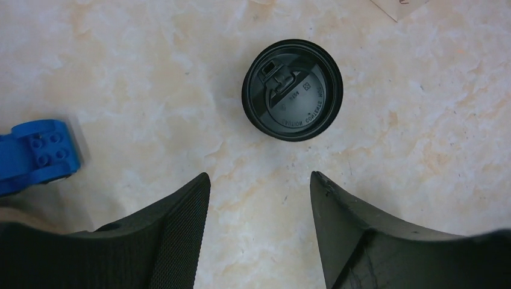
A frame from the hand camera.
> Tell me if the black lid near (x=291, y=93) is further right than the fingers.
Yes.
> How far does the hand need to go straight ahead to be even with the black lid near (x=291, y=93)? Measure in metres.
0.117
